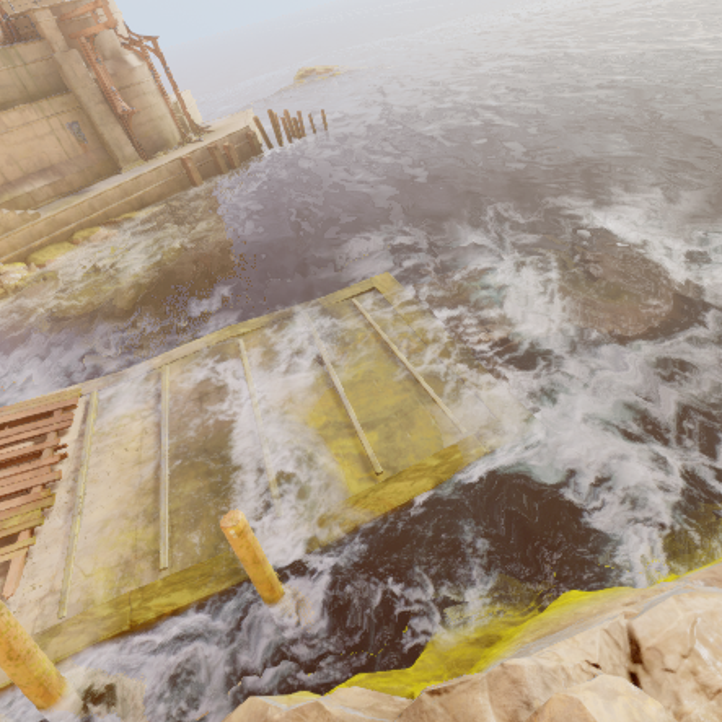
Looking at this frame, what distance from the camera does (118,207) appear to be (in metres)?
24.3

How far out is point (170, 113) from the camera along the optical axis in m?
27.5

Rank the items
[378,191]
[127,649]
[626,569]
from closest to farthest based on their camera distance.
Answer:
[626,569] < [127,649] < [378,191]

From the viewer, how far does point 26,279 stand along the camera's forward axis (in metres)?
21.0

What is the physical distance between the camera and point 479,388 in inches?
362

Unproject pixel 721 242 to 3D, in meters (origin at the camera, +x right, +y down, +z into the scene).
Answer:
(8.93, -2.95, 11.79)

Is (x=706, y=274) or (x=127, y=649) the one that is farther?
(x=706, y=274)

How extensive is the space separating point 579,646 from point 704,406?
5821 millimetres

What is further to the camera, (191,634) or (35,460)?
(35,460)

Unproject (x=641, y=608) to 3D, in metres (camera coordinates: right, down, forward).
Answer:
(2.57, 2.24, 4.62)

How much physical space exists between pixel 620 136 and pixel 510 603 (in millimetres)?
19539

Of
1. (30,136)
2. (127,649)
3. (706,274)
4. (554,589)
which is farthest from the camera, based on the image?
(30,136)

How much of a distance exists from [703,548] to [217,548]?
6.50m

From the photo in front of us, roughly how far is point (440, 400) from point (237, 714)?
5.49 meters

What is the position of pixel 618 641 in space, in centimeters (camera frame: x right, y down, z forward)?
(221, 237, 436)

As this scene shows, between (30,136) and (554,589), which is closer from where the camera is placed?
(554,589)

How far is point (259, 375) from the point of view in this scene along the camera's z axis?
37.4ft

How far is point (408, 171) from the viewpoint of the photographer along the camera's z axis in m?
22.7

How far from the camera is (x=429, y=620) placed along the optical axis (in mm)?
7145

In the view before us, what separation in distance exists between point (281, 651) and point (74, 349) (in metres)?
12.4

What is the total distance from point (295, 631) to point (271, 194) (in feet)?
71.2

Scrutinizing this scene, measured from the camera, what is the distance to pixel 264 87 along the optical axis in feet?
210

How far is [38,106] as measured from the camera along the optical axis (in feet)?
77.9
